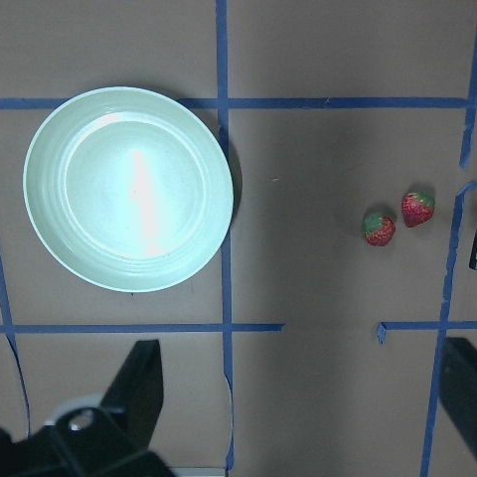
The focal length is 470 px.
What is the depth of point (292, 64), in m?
0.433
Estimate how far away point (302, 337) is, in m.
0.515
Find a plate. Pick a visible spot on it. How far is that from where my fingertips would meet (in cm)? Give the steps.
Where the fingertips would meet: at (299, 349), depth ≈ 15.9 cm
Plate: at (126, 181), depth ≈ 45.6 cm
Ahead = object depth - fingertip depth = 45.6 - 15.9 = 29.7 cm
Right of the fingertips ≈ -14.9 cm
Down from the fingertips ≈ -9.3 cm
Straight-line distance = sqrt(ahead^2 + right^2 + down^2) = sqrt(29.7^2 + (-14.9)^2 + (-9.3)^2) = 34.5 cm
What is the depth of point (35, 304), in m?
0.499
